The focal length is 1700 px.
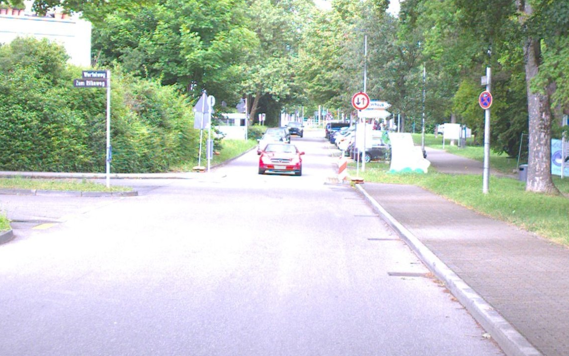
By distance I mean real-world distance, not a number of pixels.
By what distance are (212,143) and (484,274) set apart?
171 feet

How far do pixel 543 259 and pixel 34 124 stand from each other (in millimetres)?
34267

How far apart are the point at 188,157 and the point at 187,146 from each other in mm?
445

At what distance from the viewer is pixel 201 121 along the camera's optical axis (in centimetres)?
6584

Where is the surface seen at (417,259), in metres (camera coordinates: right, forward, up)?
(1.71, 21.80, -1.04)

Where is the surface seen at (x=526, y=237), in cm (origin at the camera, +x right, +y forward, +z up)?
(352, 2467, -87)

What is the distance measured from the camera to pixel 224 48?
7795cm

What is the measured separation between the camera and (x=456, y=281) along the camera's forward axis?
60.1ft

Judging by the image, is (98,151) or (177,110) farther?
(177,110)

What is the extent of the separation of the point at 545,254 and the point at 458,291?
422 centimetres

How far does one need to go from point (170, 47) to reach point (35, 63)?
2451cm

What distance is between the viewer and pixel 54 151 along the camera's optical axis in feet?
175

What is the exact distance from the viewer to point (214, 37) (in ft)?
253

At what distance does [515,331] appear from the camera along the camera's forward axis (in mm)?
12748

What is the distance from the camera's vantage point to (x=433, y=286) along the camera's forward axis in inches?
700

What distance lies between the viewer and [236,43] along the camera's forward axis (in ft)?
253

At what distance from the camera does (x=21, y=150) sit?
5241cm

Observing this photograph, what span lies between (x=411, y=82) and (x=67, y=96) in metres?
22.0

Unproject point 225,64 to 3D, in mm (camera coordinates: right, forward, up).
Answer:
(-2655, 77143, 5124)
